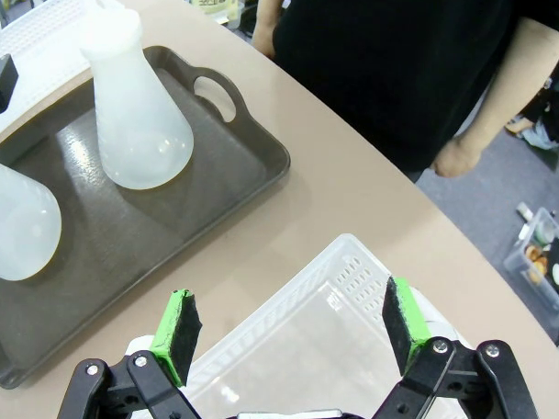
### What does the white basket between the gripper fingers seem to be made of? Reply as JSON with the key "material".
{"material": "plastic"}

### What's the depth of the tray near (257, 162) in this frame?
It's 35.6 cm away.

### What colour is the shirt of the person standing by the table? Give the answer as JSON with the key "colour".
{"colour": "black"}

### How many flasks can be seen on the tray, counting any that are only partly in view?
There are two flasks on the tray.

